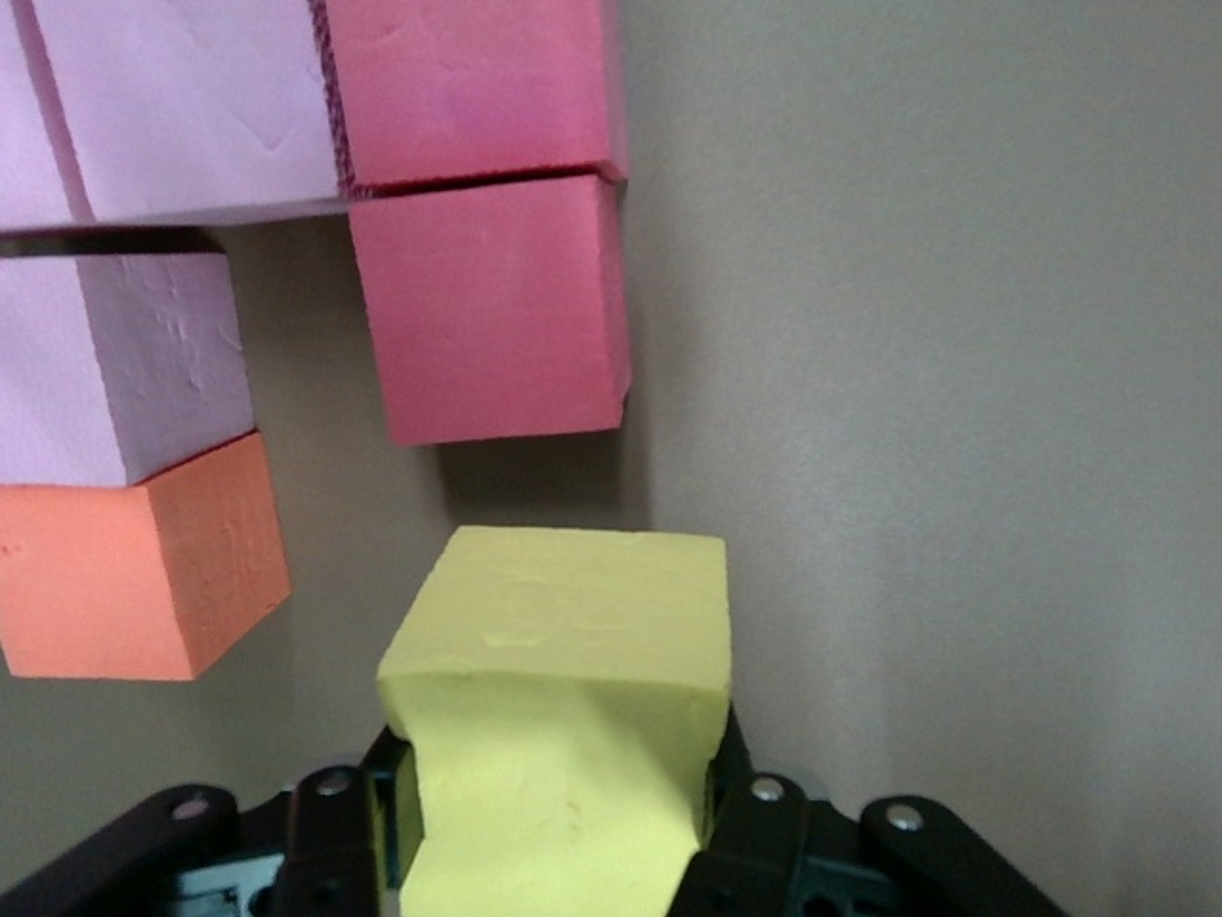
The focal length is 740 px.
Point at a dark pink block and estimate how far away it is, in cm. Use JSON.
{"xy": [493, 281], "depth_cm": 17.3}
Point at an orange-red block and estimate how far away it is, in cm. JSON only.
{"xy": [138, 581], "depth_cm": 20.7}
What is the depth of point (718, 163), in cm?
21.6
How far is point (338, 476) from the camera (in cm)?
25.6
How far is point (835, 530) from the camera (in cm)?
24.7
